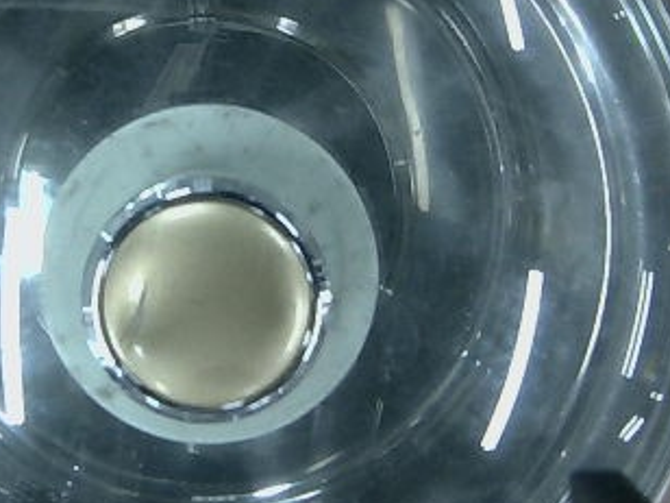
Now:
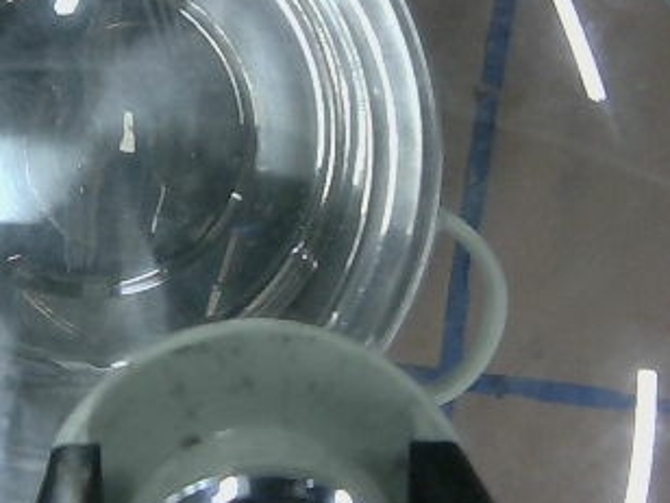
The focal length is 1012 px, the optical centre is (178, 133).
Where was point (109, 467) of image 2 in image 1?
moved
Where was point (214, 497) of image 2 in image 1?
moved
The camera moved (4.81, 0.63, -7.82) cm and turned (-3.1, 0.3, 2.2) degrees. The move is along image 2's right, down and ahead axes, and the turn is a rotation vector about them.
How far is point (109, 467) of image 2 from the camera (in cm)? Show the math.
Match in image 1: it moved, so can't triangulate
Depth ≈ 14.8 cm
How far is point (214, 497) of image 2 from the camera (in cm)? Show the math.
Match in image 1: it moved, so can't triangulate
Depth ≈ 13.2 cm
